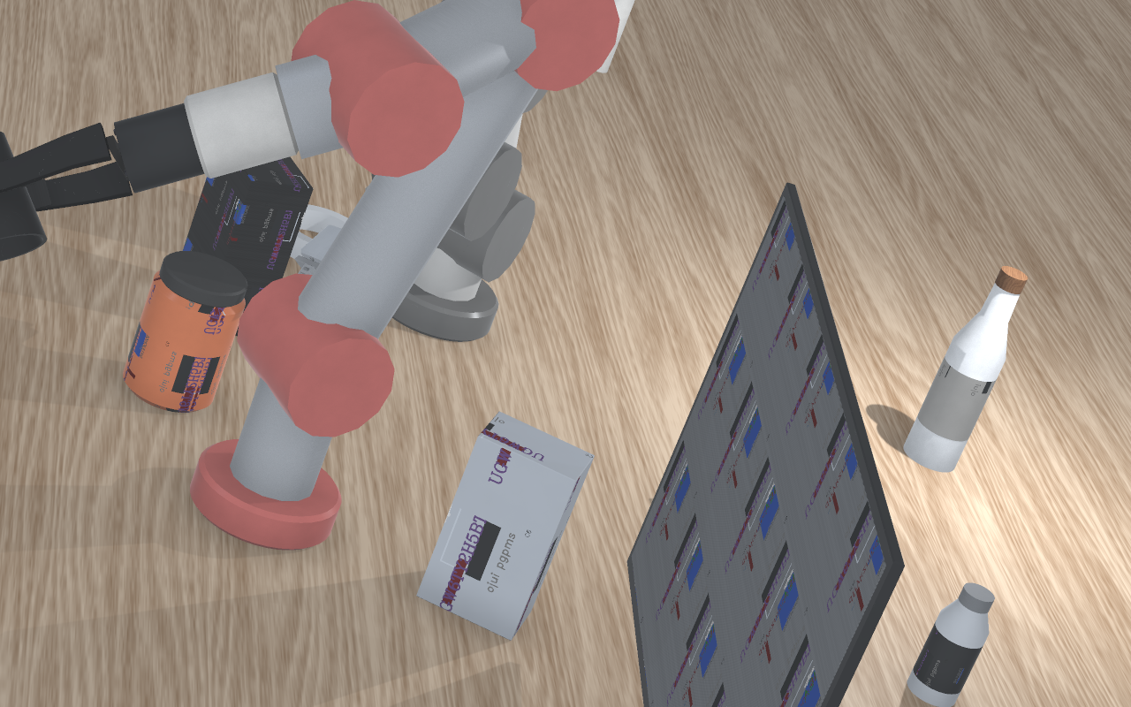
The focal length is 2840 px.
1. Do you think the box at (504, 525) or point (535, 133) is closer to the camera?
box at (504, 525)
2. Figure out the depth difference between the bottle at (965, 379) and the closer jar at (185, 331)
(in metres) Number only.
0.47
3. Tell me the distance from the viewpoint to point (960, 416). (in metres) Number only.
3.02
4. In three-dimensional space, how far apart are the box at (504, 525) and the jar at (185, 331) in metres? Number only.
0.36
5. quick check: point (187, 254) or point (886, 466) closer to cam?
point (187, 254)
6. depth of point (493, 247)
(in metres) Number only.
2.87
